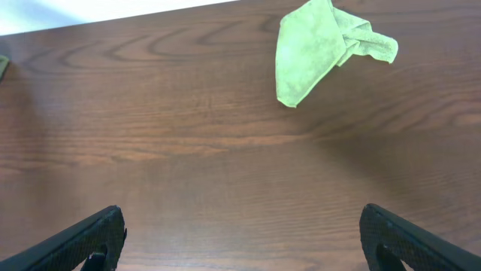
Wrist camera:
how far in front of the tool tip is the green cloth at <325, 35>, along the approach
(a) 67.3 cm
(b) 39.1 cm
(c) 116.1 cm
b
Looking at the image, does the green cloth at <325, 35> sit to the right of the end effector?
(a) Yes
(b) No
a
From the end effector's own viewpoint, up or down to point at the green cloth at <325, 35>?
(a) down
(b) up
b
